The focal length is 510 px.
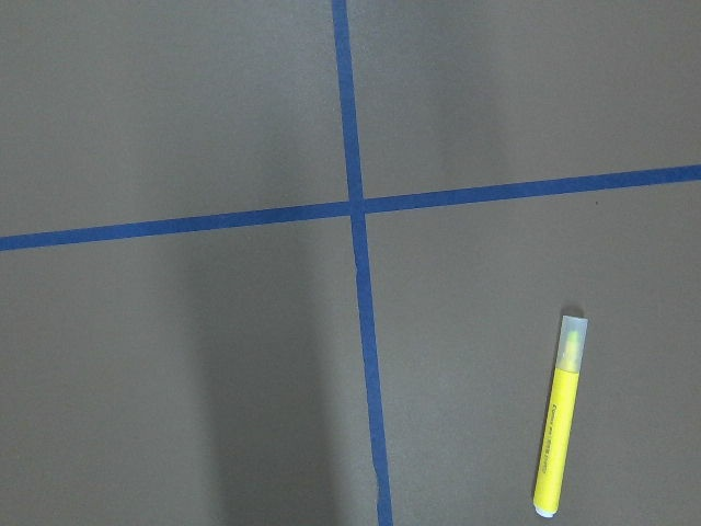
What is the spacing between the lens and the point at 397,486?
35.4cm

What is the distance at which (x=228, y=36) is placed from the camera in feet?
1.15

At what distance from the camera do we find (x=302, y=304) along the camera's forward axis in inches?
13.93

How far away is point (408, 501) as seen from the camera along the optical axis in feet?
1.16

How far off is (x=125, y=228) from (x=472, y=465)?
0.30m

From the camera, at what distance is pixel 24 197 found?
1.198 ft

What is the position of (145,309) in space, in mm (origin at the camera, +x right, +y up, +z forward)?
(-147, -35, 362)

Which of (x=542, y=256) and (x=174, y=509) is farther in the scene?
(x=174, y=509)

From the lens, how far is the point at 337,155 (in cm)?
34.8

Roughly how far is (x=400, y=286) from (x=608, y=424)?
0.17m

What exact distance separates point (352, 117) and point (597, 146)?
165 mm

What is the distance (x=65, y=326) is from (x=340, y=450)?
21.8 cm

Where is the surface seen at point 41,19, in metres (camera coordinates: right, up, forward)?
(-0.222, 0.174, 0.360)

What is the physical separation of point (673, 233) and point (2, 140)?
473 mm

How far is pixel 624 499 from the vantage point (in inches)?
13.55

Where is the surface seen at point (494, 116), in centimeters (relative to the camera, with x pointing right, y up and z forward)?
(9.7, 9.7, 34.0)

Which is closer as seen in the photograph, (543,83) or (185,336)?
(543,83)

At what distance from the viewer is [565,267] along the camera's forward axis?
1.118 ft

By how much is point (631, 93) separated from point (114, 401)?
41.8cm

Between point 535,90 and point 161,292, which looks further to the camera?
point 161,292

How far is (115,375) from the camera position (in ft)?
1.20
